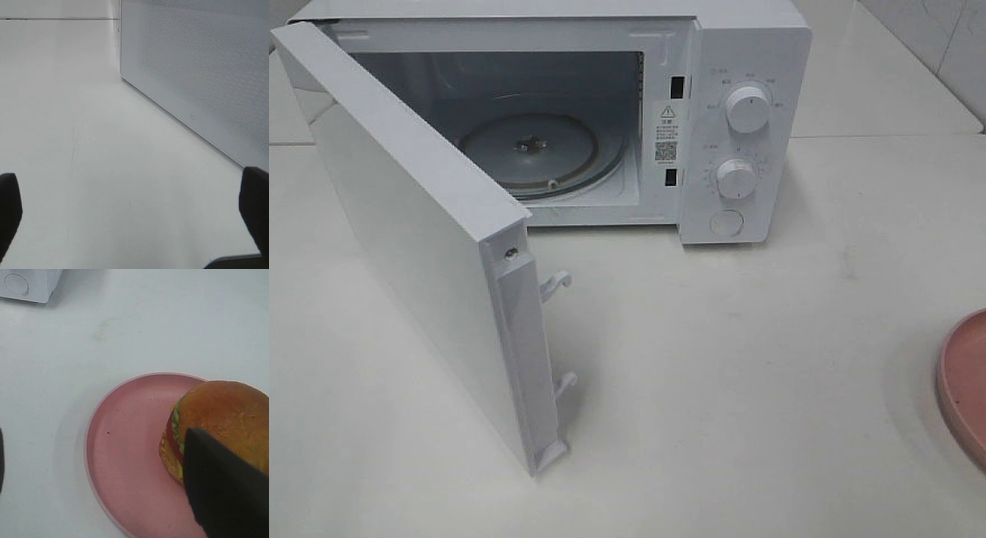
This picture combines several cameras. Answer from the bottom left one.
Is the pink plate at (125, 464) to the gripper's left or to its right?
right
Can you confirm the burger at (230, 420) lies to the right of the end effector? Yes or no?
yes
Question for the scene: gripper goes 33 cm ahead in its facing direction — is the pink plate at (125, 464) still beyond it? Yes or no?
no
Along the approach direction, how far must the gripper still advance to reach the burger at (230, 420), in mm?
162
